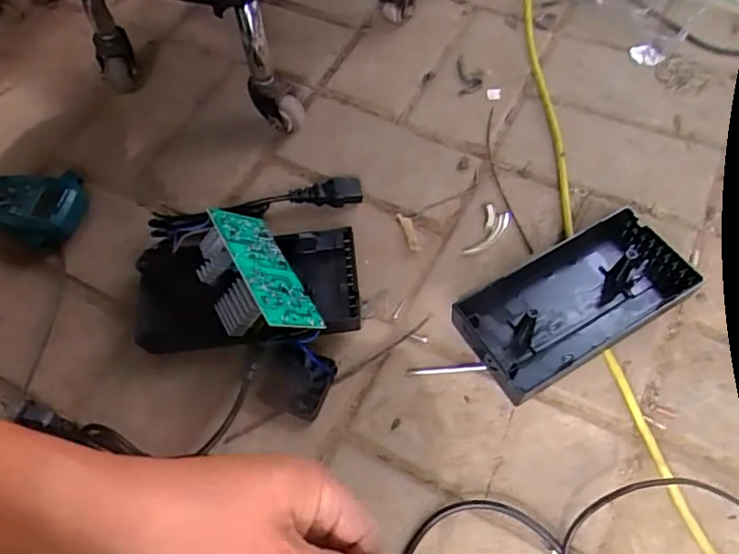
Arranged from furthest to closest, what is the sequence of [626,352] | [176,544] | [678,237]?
[678,237] > [626,352] > [176,544]

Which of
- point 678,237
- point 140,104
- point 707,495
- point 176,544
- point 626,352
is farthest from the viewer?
point 140,104

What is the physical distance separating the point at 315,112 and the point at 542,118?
22.4 centimetres

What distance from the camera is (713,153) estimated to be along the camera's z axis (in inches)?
21.86

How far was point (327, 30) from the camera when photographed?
2.184ft

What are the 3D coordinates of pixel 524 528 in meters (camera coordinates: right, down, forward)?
(0.108, 0.175, 0.417)

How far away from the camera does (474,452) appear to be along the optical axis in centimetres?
44.5

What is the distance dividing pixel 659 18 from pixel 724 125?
140 mm

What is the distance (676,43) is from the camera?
60.4 centimetres

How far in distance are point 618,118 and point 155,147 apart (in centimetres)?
45.8

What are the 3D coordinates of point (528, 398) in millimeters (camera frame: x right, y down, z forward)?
(116, 89, 439)

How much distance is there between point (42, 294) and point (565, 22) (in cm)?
59.1

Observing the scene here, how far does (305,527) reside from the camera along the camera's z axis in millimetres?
243

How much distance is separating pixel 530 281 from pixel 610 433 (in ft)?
0.421

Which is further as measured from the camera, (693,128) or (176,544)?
(693,128)

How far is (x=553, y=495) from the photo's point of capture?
42.4cm

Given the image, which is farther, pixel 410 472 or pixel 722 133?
pixel 722 133

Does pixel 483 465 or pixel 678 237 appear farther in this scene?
pixel 678 237

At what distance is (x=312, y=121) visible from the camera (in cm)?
60.1

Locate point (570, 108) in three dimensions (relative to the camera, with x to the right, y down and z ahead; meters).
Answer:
(0.198, -0.166, 0.591)

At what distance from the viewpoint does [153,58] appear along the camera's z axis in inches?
26.46

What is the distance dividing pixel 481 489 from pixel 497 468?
1.9 cm

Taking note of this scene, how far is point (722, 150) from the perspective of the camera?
0.559m
